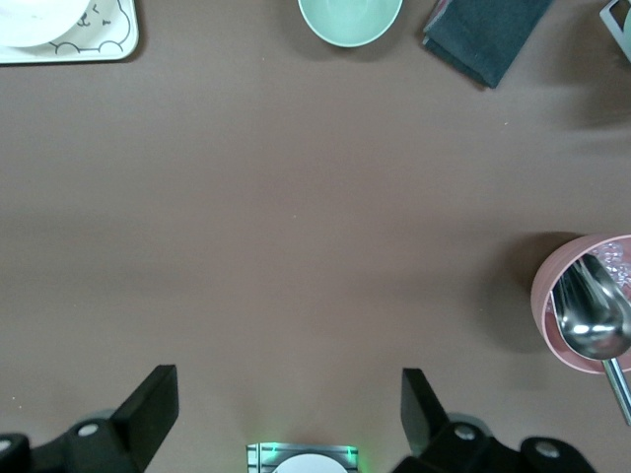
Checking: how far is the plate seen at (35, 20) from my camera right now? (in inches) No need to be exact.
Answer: Around 19in.
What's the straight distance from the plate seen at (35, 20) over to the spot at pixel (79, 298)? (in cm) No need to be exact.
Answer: Looks like 38cm.
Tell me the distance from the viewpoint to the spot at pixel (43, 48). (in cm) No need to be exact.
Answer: Depth: 49cm.
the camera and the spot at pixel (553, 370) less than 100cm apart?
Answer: Yes.
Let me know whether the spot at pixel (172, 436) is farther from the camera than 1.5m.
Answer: No.
